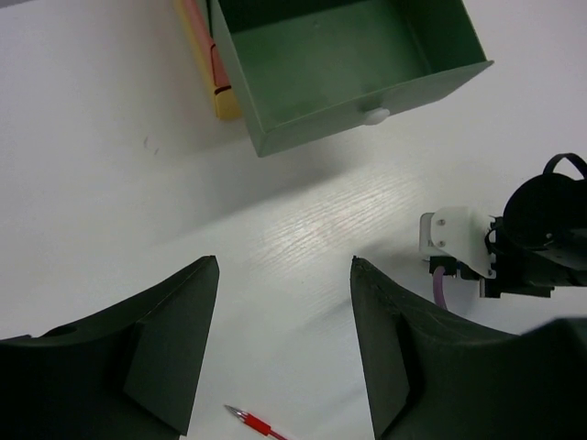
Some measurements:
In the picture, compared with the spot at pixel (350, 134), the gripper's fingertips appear lower.
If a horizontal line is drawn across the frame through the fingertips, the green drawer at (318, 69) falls above it.
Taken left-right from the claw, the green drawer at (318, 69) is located 3 centimeters to the right.
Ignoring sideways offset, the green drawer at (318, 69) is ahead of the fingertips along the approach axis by 21 centimeters.
